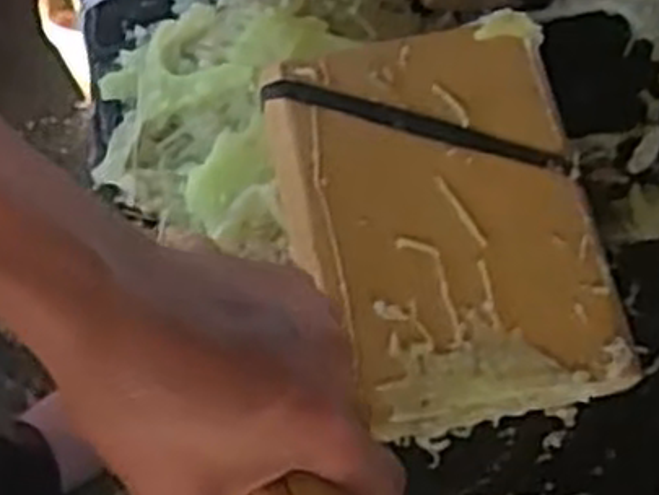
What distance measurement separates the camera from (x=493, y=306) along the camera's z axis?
0.590 metres

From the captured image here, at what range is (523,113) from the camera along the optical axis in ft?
2.072

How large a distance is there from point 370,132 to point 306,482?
28.2cm

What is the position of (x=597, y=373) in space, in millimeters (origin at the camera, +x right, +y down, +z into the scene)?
(137, 64, 584)

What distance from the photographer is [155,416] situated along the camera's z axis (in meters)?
0.356

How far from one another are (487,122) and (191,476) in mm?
326

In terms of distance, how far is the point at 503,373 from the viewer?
57.9 centimetres

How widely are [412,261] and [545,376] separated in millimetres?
90

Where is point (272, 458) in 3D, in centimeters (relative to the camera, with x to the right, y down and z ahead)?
(-1.9, 6.9, 37.1)

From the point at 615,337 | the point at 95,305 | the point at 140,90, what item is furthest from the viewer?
the point at 140,90

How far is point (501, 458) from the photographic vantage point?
0.605 m

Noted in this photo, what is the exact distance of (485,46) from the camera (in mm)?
642

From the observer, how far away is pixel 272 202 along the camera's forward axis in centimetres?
64.5

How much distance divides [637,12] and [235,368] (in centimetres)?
47.9

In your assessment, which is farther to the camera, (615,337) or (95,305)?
(615,337)

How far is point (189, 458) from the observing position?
366 mm

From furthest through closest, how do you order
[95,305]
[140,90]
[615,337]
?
[140,90] → [615,337] → [95,305]

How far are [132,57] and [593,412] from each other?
35.8cm

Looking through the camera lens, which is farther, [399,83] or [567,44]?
[567,44]

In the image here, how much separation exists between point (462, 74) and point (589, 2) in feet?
0.517

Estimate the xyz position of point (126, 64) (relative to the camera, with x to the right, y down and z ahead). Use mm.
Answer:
(-132, -119, 715)

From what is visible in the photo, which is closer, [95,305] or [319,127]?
[95,305]

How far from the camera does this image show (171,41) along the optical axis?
2.352ft
